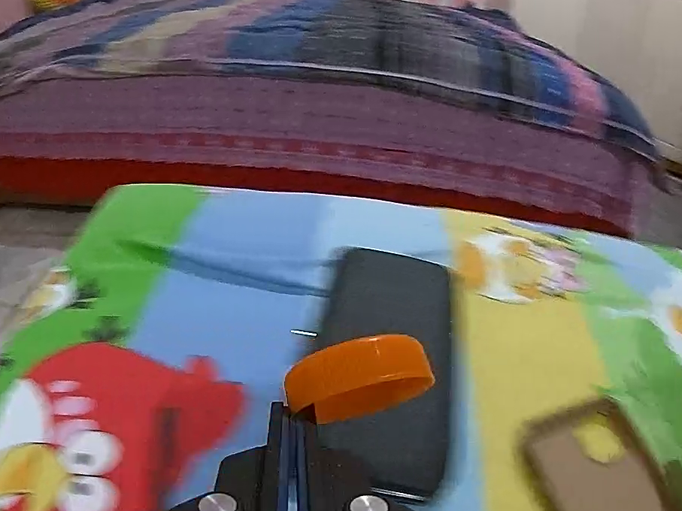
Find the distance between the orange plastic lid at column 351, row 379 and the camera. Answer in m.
0.107 m.
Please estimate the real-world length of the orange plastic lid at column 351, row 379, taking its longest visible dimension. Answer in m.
0.036 m.
